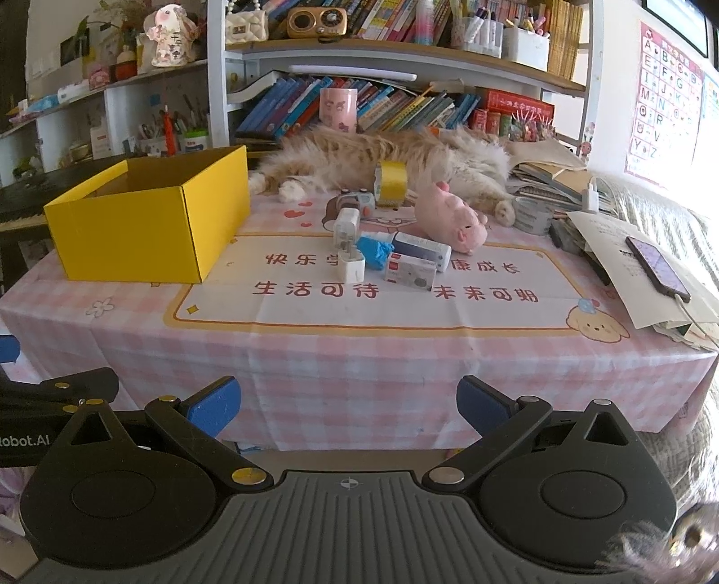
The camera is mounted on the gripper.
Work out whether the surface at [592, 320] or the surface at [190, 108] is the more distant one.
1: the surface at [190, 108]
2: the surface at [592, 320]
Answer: 1: the surface at [190, 108]
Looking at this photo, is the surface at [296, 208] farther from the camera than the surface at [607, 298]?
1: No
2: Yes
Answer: 2: Yes
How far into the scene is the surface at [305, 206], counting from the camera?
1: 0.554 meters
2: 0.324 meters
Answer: 1: 0.554 meters
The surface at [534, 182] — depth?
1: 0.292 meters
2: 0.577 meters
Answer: 2: 0.577 meters
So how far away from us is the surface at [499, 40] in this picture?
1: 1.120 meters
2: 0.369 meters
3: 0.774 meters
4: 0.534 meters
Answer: 4: 0.534 meters
